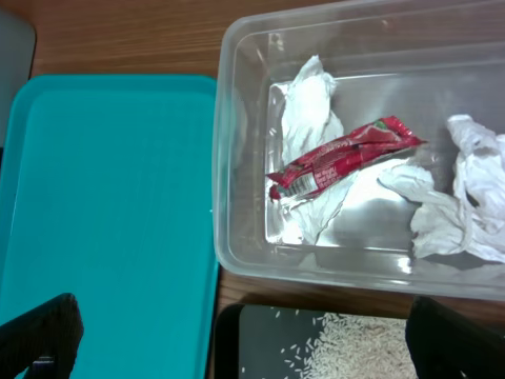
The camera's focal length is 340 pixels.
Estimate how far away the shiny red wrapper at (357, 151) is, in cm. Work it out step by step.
True size ≈ 13.1 cm
Edges: (269, 195), (406, 127)
Apparent size = sqrt((406 - 269)^2 + (195 - 127)^2) = 153 px
Distance from the camera = focal length * true size / apparent size = 340 * 13.1 / 153 = 29.1 cm
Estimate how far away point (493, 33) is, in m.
0.257
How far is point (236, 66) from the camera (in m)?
0.259
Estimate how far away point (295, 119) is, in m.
0.313
